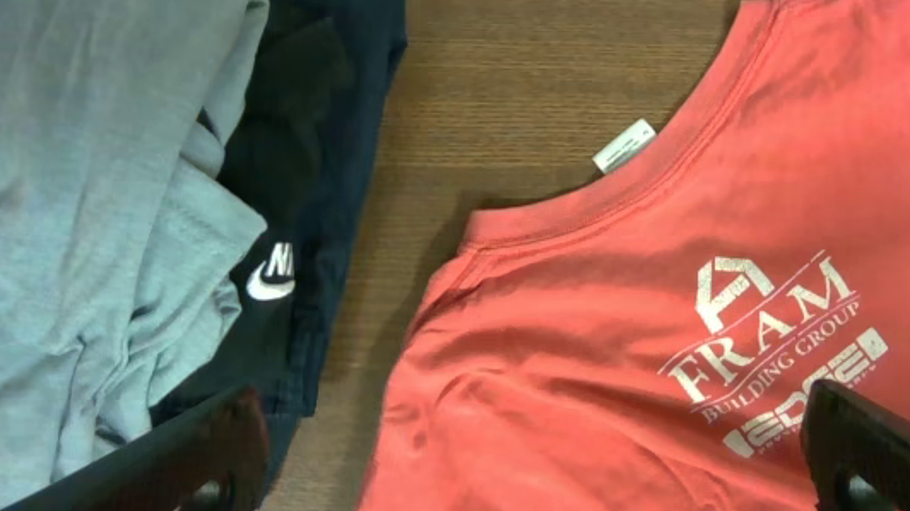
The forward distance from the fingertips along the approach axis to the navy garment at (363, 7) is 19 centimeters.
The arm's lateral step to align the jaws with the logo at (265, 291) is 12 centimeters to the left.
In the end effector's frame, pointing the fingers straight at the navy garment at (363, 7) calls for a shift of 8 centimeters to the left and 5 centimeters up.
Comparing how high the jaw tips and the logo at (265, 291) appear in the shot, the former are lower.
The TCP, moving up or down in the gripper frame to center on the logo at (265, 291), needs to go 6 centimeters down.
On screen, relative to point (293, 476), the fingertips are higher.
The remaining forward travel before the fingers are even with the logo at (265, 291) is 13 centimeters.
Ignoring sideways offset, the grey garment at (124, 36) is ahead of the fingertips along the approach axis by 13 centimeters.
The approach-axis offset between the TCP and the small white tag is 20 centimeters.
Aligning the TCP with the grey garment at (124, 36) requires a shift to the left.
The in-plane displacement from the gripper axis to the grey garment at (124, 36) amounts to 15 centimeters to the left and 4 centimeters up.
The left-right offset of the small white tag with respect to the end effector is 5 centimeters to the right.
